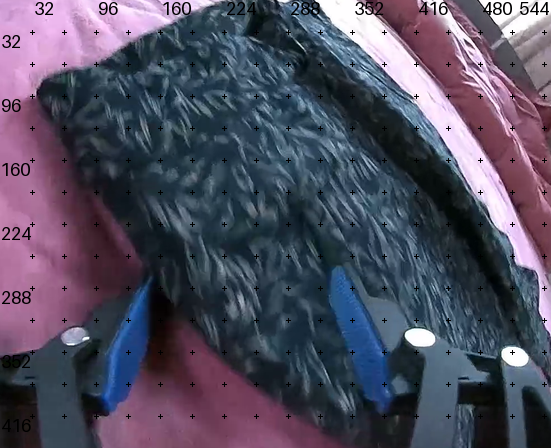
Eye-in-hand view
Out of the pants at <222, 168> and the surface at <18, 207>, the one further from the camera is the pants at <222, 168>.
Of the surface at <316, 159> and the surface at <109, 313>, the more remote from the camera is the surface at <316, 159>.
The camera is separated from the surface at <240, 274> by 0.115 m.
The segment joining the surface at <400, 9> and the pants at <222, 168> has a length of 0.958 m.
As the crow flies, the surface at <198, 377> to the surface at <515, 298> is 0.356 m.
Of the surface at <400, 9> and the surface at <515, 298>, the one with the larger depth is the surface at <400, 9>.
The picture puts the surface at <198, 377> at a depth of 0.104 m.
